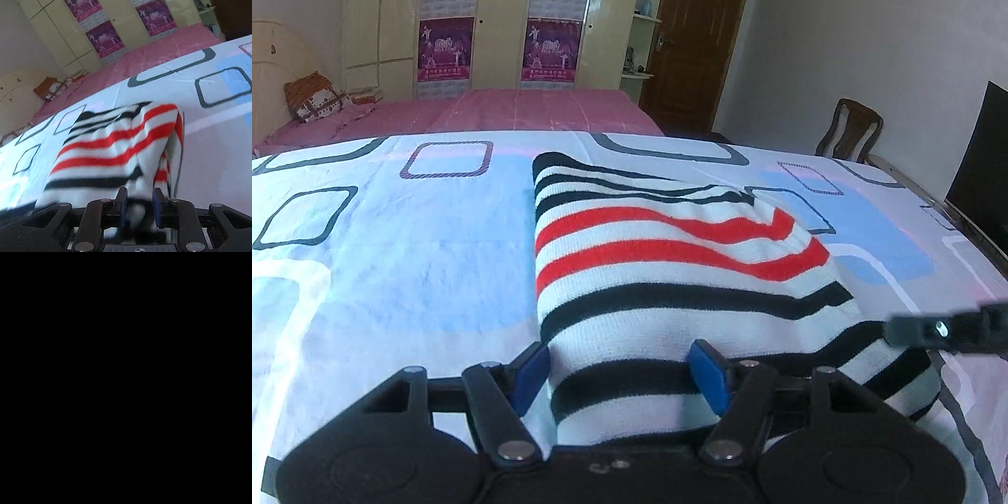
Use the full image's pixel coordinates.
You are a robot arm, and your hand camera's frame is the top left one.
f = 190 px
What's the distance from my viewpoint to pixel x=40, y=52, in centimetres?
roughly 224.2 centimetres

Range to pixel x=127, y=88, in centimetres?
roughly 50.5 centimetres

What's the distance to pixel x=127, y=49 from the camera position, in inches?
roughly 94.6 inches

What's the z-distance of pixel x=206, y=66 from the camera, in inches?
roughly 15.4 inches

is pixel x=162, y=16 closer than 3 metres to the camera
yes

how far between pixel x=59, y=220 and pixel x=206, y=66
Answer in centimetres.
roughly 42.4 centimetres

